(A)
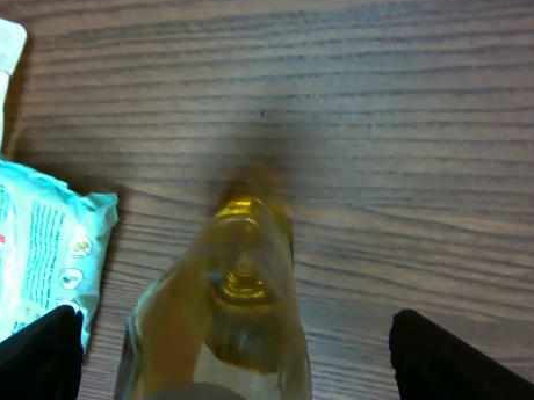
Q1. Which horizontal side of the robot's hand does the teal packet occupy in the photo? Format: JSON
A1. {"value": "left"}

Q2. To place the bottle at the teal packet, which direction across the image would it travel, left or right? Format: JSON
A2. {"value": "left"}

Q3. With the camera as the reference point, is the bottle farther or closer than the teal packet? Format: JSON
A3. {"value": "closer"}

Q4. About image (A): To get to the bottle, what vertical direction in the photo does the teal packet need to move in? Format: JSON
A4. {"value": "down"}

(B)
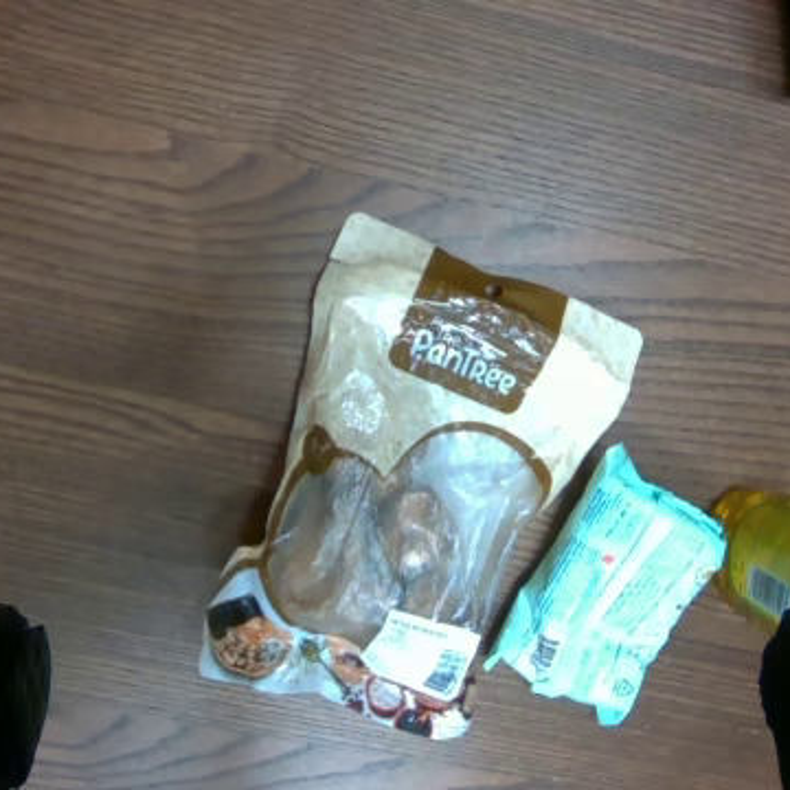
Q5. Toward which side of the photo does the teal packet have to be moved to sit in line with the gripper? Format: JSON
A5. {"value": "left"}

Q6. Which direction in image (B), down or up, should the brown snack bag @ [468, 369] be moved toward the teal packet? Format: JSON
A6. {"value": "down"}

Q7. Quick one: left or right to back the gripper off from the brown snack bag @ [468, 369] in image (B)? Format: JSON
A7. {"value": "left"}

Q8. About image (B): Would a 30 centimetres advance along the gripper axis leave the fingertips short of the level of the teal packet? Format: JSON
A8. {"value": false}

